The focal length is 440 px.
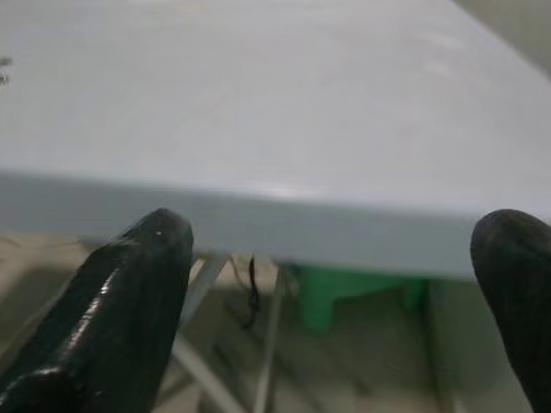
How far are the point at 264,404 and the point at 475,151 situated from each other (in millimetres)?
688

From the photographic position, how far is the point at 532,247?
0.253 feet

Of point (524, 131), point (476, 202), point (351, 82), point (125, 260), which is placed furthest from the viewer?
point (351, 82)

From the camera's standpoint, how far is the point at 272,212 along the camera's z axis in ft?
0.705

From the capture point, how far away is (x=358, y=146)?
26.1cm

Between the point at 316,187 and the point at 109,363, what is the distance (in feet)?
0.552

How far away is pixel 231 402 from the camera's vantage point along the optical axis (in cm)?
70.2

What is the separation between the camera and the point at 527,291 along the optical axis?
76mm

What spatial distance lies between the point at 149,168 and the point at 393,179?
12.6 centimetres

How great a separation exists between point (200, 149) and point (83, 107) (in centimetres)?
9.6

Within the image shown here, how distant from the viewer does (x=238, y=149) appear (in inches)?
10.02

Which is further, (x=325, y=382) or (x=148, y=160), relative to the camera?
(x=325, y=382)

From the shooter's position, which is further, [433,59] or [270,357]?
[270,357]

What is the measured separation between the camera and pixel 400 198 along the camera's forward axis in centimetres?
21.4

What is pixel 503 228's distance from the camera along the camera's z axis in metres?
0.089

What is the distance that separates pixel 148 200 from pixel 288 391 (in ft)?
2.623

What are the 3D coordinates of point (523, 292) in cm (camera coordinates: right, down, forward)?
(4.5, 1.6, 7.8)

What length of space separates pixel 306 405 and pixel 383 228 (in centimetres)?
79.1

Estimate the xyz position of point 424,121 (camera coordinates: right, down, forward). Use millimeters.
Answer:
(101, -57, 296)

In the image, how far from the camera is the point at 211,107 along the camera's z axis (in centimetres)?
30.1

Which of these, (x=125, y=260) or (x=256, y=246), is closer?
(x=125, y=260)

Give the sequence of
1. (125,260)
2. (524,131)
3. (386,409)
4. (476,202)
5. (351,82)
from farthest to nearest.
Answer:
(386,409), (351,82), (524,131), (476,202), (125,260)

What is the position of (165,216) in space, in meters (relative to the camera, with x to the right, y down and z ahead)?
(-0.024, 0.002, 0.097)
